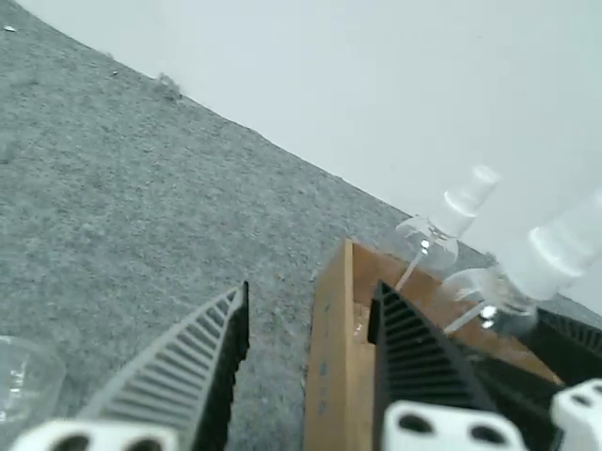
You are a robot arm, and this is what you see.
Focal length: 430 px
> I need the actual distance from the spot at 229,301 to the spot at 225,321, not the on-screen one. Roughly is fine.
Straight-line distance, the spot at 229,301 to the spot at 225,321: 0.01 metres.
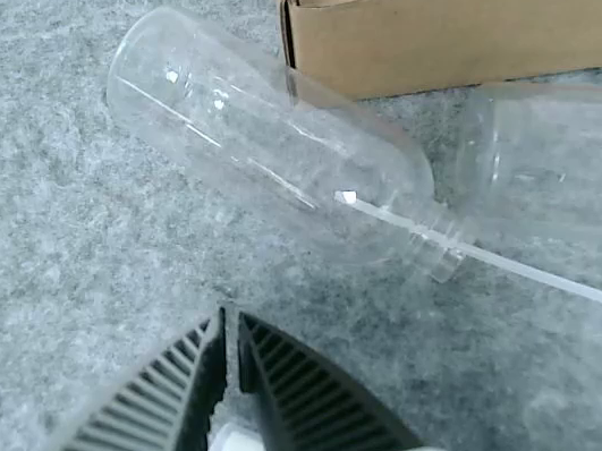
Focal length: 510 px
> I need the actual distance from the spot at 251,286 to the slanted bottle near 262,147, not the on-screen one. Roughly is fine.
Straight-line distance, the spot at 251,286 to the slanted bottle near 262,147: 0.04 metres.
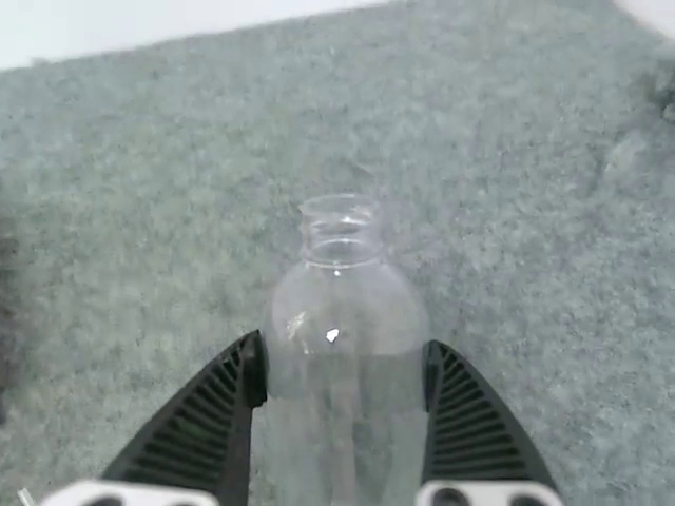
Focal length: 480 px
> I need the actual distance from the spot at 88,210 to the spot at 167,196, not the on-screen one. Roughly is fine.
Straight-line distance, the spot at 88,210 to the spot at 167,196: 0.04 metres.
